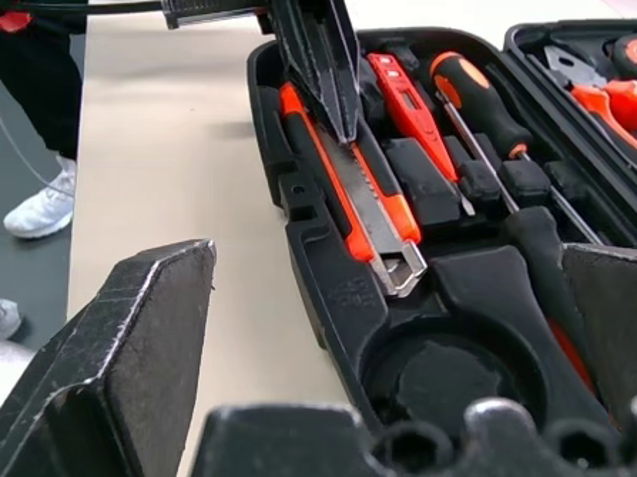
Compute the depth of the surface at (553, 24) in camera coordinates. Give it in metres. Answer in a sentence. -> The z-distance from the camera to the surface at (553, 24) is 0.327 metres.
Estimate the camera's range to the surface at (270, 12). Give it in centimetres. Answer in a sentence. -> From where the picture was taken, the surface at (270, 12) is about 25.1 centimetres away.
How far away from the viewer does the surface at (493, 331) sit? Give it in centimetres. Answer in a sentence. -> The camera is separated from the surface at (493, 331) by 19.0 centimetres.
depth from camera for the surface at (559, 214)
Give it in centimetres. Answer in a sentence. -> The camera is separated from the surface at (559, 214) by 23.1 centimetres.
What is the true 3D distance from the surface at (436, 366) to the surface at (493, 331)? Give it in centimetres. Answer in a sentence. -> The surface at (436, 366) and the surface at (493, 331) are 2.5 centimetres apart.
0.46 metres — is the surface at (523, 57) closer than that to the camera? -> yep
